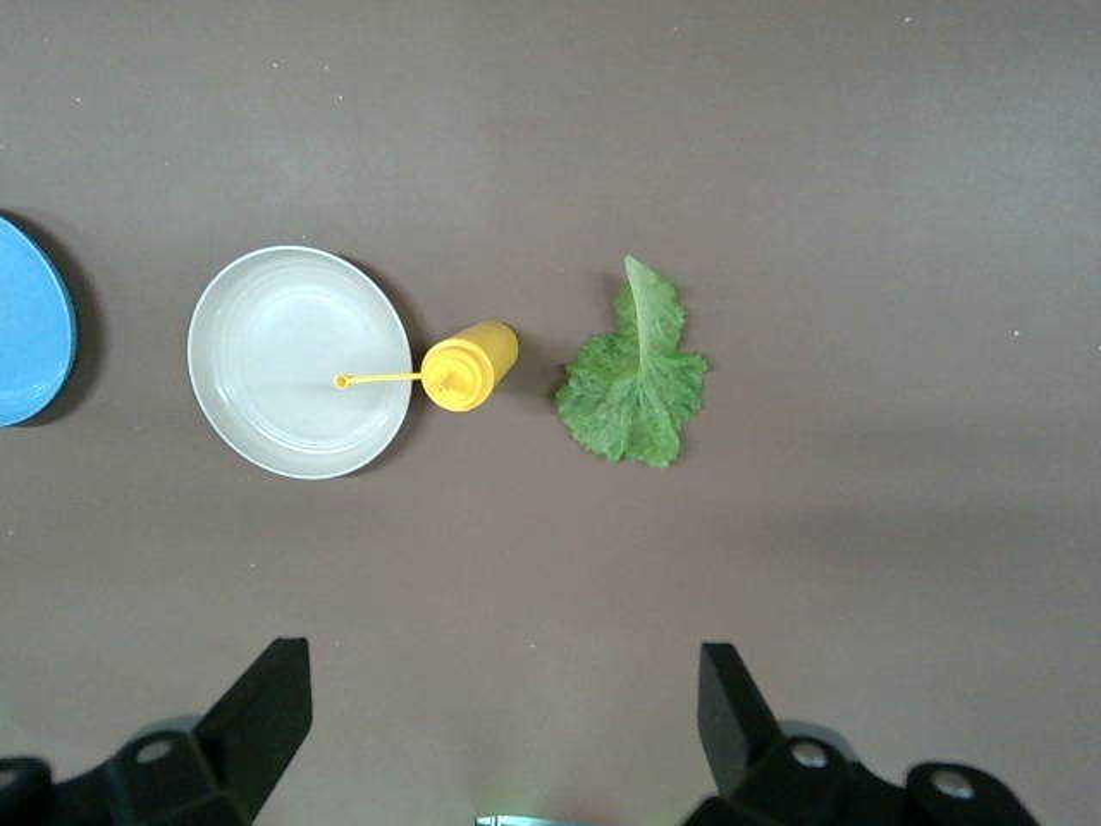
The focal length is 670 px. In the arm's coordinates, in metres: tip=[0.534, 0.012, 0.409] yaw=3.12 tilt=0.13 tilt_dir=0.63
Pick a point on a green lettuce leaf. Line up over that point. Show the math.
Green lettuce leaf: pixel (637, 379)
Where the gripper would land: (587, 393)
Gap right in the image ≈ 0.040 m
Gap up in the image ≈ 0.013 m
Image right, in the arm's axes = (cos(yaw), sin(yaw)) = (cos(3.12), sin(3.12)) = (-1.000, 0.022)
Image up, in the arm's axes = (-sin(yaw), cos(yaw)) = (-0.022, -1.000)
Move = gap right · image right + gap up · image up = 0.040 · (-1.000, 0.022) + 0.013 · (-0.022, -1.000) = (-0.040, -0.012) m
Target = tip + move = (0.534, 0.012) + (-0.040, -0.012) = (0.494, 0.000) m
Distance to move = √((-0.040)² + (-0.012)²) = 0.042 m
Lined up before moving (within 0.02 m)? 0.042 ≥ 0.02, so no
